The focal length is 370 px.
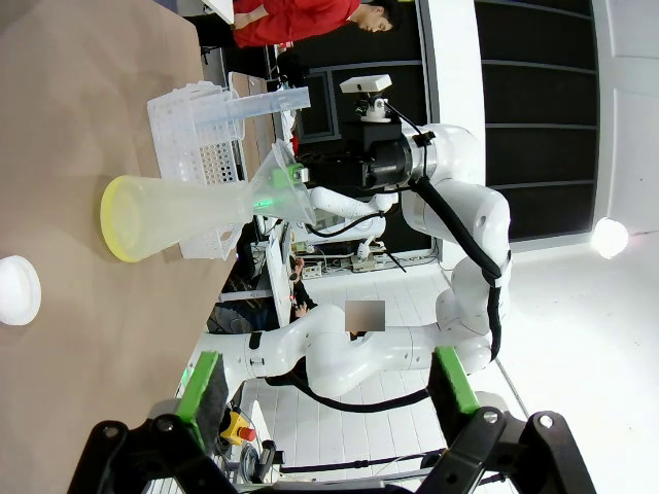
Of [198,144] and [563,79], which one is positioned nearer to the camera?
[198,144]

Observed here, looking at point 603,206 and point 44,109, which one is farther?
point 603,206

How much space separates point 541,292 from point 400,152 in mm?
4459

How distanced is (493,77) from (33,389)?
501.0cm

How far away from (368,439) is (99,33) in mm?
2975

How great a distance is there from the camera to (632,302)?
11.595 ft

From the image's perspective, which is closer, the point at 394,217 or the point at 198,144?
the point at 198,144

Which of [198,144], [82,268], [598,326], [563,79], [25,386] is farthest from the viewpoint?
[563,79]

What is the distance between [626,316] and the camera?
10.986 ft

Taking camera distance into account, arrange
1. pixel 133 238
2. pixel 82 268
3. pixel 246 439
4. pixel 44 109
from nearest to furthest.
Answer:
1. pixel 44 109
2. pixel 82 268
3. pixel 133 238
4. pixel 246 439

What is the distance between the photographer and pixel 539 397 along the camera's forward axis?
9.054 ft

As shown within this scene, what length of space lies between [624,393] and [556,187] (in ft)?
10.501

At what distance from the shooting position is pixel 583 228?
16.372 feet

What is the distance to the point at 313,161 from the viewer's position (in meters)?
0.417

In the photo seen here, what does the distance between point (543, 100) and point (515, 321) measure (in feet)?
9.705

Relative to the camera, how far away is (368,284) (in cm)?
476.4

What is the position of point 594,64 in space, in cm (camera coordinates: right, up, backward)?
(380.8, 270.3, -384.0)

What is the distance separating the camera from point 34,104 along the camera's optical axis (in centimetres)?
24.2

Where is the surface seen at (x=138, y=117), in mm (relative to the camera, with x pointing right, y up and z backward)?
(-270, 194, -461)

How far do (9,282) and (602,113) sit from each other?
20.072 ft

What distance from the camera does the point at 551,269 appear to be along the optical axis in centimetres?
445.7

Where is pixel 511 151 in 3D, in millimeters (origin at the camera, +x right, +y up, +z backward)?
(2450, 1360, -4451)

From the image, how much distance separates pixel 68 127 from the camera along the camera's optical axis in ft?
0.980
